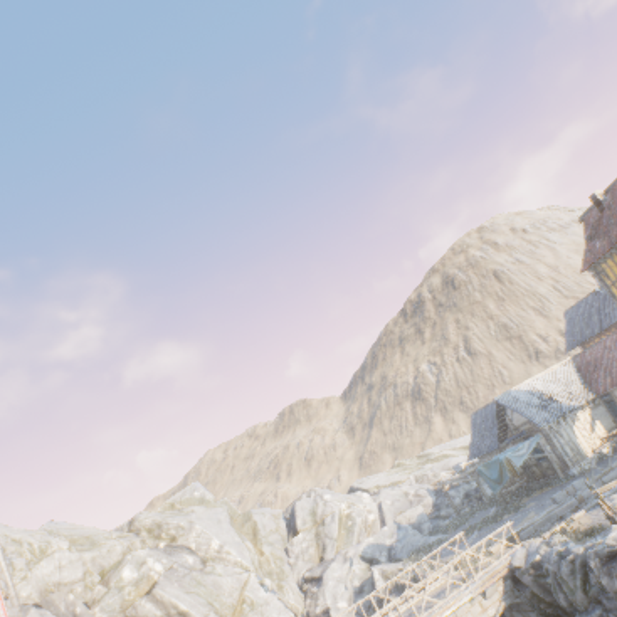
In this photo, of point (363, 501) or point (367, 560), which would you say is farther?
point (363, 501)

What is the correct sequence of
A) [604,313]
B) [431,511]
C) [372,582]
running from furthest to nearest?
[431,511], [604,313], [372,582]

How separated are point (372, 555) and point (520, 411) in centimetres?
1461

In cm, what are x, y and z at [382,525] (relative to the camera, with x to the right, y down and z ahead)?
(605, 1745, 4163)

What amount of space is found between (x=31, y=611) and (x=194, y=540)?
41.8 feet

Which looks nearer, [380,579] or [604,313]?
[380,579]

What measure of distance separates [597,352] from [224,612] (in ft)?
98.4

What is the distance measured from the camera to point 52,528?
38.0 meters

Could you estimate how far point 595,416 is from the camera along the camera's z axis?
33.9m

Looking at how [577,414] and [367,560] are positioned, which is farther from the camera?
[367,560]

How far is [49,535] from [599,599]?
1286 inches

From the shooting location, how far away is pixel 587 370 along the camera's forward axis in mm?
35855

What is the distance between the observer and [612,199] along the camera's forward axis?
28124 mm

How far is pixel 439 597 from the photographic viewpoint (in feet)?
70.5

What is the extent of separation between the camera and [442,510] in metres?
41.4

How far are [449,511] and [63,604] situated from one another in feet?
89.4

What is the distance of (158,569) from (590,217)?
34.2m

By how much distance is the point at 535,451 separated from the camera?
3397 centimetres

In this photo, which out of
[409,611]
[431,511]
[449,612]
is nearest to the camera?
[449,612]

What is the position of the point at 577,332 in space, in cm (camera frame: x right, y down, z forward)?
(2148, 201, 4133)

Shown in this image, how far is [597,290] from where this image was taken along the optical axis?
4034cm

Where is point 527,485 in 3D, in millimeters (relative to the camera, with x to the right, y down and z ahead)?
(15100, 12220, 35308)

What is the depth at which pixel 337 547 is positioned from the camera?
38.8m
